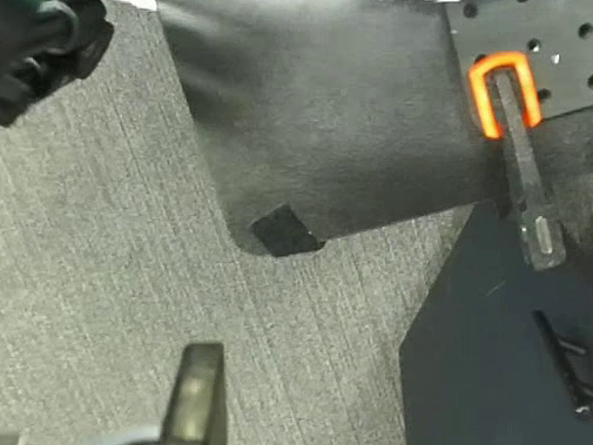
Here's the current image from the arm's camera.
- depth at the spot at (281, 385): 1.42 m
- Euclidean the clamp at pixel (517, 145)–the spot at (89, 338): 1.09 m
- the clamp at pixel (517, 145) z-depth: 0.45 m
